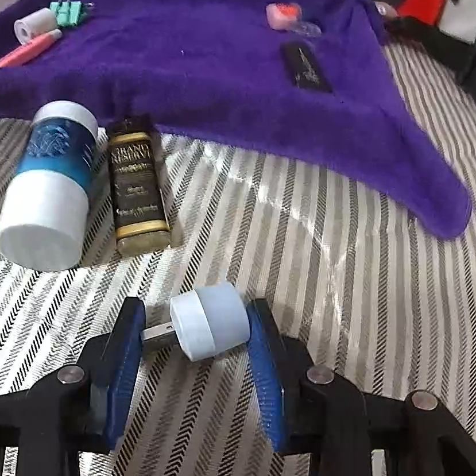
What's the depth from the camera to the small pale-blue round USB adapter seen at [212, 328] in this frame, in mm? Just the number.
103
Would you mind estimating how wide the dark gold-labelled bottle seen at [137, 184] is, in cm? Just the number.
2.2
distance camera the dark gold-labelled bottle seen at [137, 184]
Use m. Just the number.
0.154
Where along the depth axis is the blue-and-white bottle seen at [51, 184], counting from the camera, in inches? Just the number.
5.0
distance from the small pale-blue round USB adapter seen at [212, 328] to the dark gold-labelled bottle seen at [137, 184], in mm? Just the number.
77
